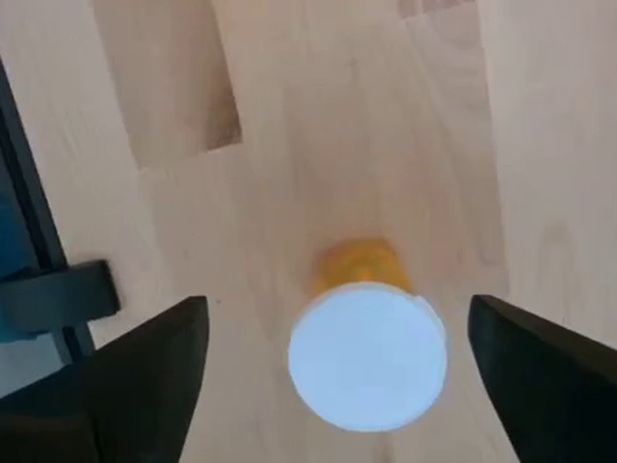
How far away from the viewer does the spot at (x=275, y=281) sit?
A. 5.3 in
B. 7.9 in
B. 7.9 in
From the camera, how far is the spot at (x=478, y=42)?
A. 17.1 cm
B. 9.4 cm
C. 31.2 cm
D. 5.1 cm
A. 17.1 cm
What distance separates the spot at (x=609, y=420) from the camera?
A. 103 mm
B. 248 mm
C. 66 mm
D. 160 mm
C. 66 mm
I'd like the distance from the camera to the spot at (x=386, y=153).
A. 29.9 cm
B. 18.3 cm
B. 18.3 cm
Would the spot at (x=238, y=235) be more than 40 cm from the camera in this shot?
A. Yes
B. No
B. No
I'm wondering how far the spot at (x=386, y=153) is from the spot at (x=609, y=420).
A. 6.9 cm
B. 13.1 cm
B. 13.1 cm
